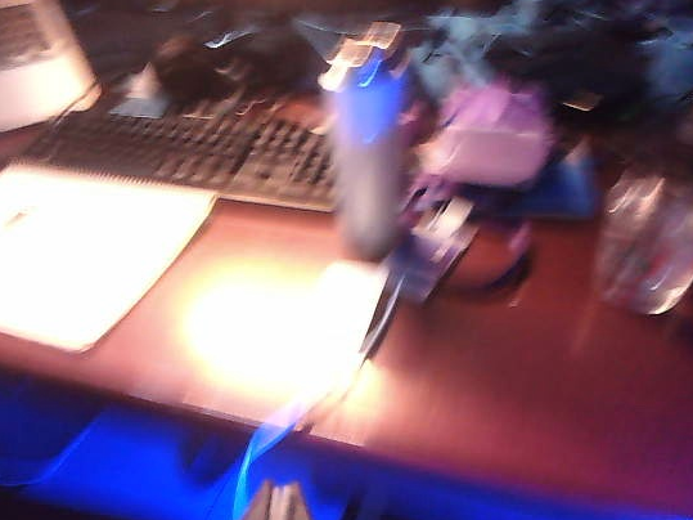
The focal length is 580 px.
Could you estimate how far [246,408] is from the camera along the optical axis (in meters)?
0.428

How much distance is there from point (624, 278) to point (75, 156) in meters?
0.631

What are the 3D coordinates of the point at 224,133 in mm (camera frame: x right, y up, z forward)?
(-156, 161, 741)

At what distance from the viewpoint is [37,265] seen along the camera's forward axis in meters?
0.564

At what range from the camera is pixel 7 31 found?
2.480 feet

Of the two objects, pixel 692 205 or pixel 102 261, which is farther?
pixel 102 261

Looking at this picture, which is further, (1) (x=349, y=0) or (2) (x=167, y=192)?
(1) (x=349, y=0)

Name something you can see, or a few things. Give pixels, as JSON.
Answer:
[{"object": "glass cup", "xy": [655, 238]}]

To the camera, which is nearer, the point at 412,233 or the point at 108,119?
the point at 412,233

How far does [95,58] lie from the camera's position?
917 mm

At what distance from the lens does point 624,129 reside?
73.4 centimetres

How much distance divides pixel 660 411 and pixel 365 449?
0.205m

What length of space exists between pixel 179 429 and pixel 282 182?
0.300 meters

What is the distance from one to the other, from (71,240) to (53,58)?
34.2cm

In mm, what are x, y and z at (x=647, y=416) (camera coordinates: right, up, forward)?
(206, -107, 405)

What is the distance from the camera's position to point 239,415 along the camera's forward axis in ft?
1.391

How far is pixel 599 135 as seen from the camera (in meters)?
0.725

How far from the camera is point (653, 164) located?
0.665 metres
